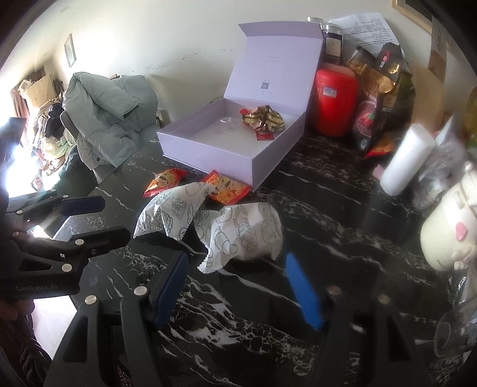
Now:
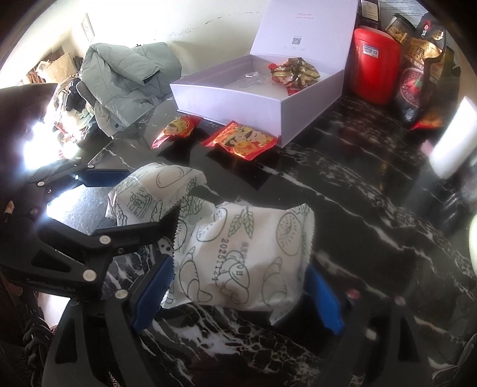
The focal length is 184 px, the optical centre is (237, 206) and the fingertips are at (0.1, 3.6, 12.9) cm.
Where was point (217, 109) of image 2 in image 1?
[200, 160]
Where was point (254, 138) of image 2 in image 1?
[232, 187]
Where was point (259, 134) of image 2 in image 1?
[235, 183]
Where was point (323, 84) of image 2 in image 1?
[286, 133]
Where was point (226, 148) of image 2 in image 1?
[211, 196]
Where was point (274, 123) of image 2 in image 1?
[246, 174]
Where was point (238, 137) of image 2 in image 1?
[219, 186]
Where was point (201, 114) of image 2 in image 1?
[185, 161]
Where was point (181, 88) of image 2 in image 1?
[166, 138]
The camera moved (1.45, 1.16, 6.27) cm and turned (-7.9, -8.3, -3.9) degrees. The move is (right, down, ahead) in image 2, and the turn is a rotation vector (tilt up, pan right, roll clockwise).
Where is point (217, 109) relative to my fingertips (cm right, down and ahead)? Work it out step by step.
In image 1: (200, 160)
Lens distortion: too large to triangulate
Estimated depth ≈ 22.1 cm
Right of the camera ≈ -2.6 cm
Down from the camera ≈ -12.9 cm
Offset = (right, down, depth) - fingertips = (-2.6, -12.9, 22.1) - (0.1, 3.6, 12.9) = (-2.7, -16.5, 9.2) cm
Between the fingers? no
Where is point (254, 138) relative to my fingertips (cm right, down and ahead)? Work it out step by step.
In image 1: (232, 187)
Lens distortion: too large to triangulate
Estimated depth ≈ 18.8 cm
Right of the camera ≈ 1.9 cm
Down from the camera ≈ -7.3 cm
Offset = (right, down, depth) - fingertips = (1.9, -7.3, 18.8) - (0.1, 3.6, 12.9) = (1.8, -10.9, 5.9) cm
Between the fingers? no
